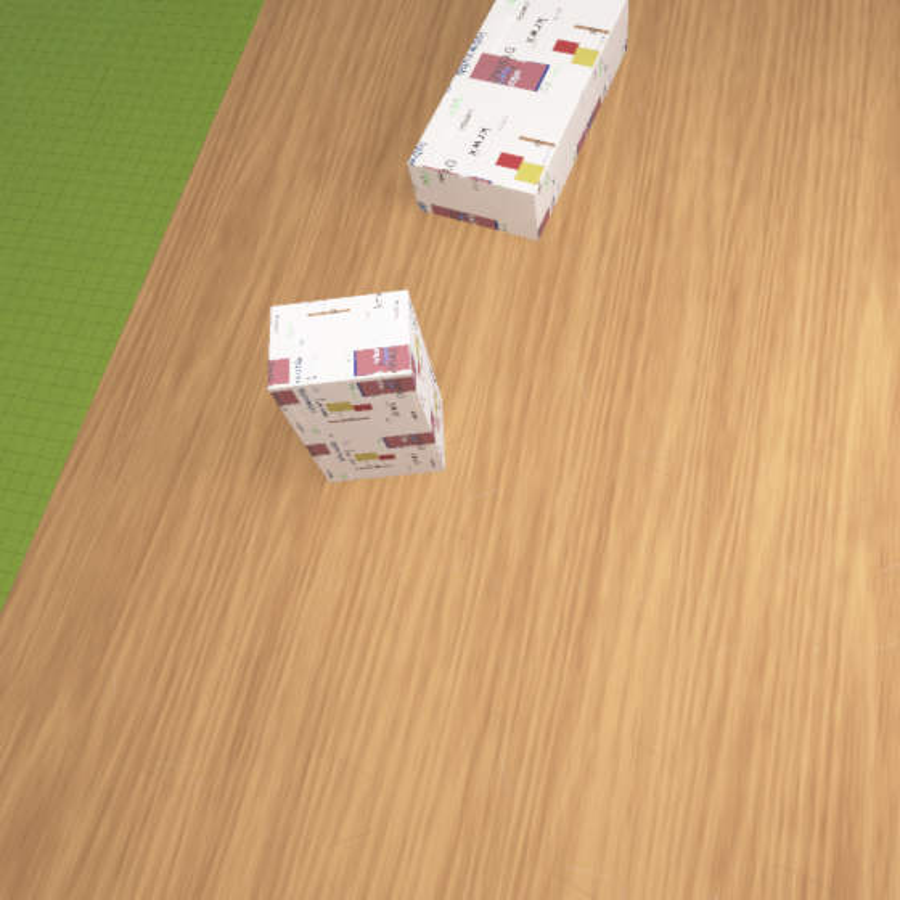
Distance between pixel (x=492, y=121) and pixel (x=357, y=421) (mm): 273 millimeters
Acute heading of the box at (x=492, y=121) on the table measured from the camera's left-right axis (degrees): 67 degrees
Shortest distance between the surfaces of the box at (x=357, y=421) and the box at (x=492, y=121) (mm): 148 millimeters
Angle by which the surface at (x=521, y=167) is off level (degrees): 0 degrees
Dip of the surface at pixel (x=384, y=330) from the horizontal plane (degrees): 0 degrees
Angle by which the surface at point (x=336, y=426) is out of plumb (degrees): 0 degrees
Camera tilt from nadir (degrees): 26 degrees
